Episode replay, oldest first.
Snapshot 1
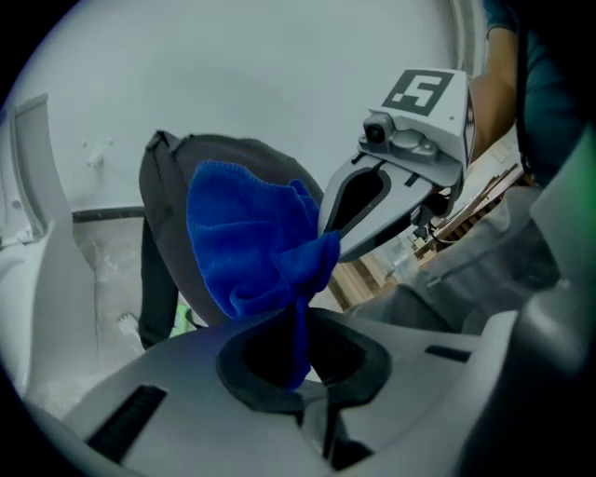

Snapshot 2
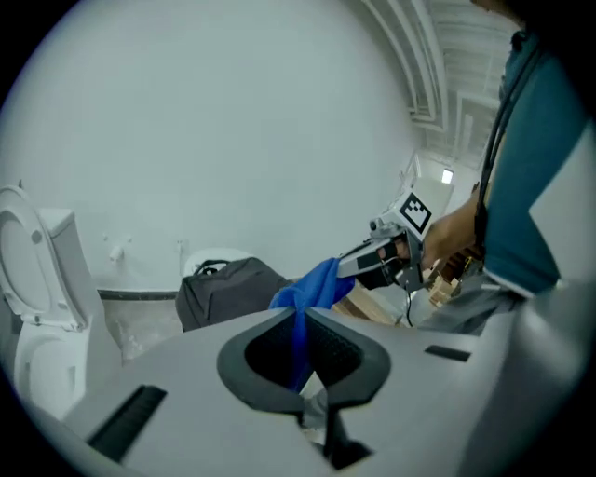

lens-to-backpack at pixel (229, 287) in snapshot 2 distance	12.5 inches
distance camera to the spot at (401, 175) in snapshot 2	68.3 inches
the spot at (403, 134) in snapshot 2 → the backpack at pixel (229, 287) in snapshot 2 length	92.4 inches
